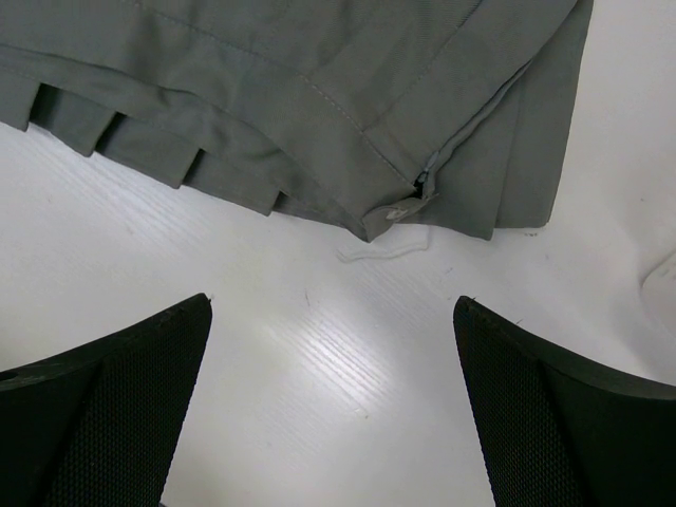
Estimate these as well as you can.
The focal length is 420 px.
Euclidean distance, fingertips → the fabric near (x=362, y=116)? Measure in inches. 5.6 inches
